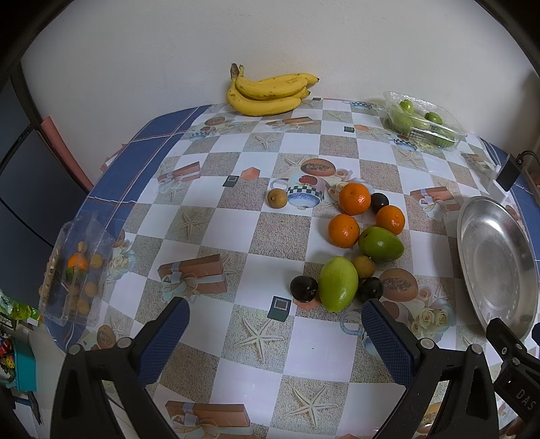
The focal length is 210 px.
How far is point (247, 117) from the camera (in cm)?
41.6
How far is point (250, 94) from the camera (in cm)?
37.3
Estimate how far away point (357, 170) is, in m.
0.29
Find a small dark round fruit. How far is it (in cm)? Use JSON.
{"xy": [304, 287], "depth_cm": 19.3}
